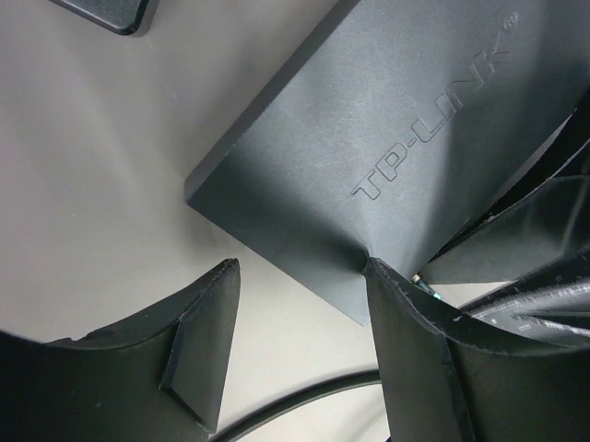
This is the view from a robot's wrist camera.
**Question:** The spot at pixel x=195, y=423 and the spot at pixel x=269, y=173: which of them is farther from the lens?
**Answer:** The spot at pixel x=269, y=173

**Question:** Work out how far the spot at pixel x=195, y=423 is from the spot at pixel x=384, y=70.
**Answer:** Around 0.121 metres

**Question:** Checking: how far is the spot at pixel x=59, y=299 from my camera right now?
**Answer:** Around 0.146 metres

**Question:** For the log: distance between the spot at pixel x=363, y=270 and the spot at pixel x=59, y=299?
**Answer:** Around 0.127 metres

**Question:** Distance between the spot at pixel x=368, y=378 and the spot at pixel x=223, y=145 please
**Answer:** Around 0.168 metres

